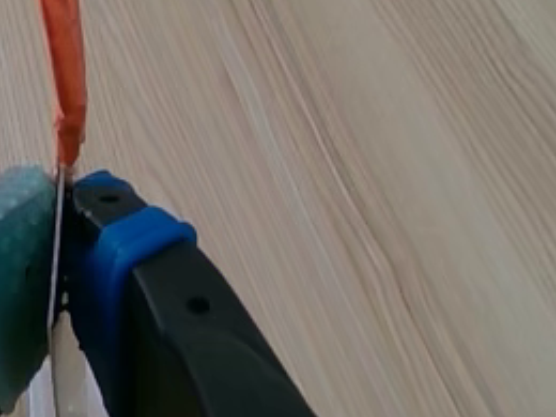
- 3D dist point 309,107 to point 338,110: 1.7 cm
- line length point 328,163 to point 317,240: 5.0 cm
- real distance point 210,255 to point 383,405: 10.9 cm
- point 390,116 camera depth: 49.5 cm
- point 210,255 depth (from camera): 42.8 cm
- lens-to-point 328,163 distance: 47.0 cm
- depth to point 383,405: 40.1 cm
- viewer distance to point 338,110: 49.2 cm
